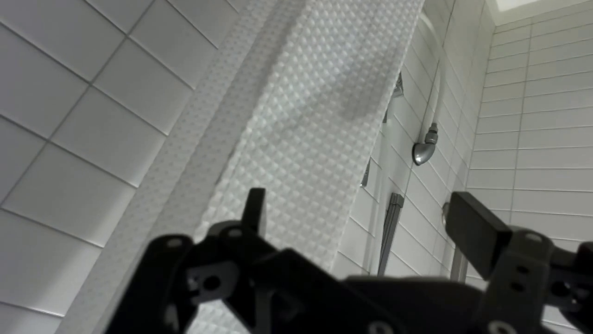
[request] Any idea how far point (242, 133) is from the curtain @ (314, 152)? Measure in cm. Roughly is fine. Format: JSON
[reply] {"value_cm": 6}
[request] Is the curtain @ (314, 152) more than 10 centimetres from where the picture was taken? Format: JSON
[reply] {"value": true}
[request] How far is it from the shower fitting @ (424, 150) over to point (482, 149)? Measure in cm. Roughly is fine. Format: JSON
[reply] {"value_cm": 41}
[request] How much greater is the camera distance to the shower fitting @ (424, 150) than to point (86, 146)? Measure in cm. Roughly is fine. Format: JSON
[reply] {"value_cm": 47}
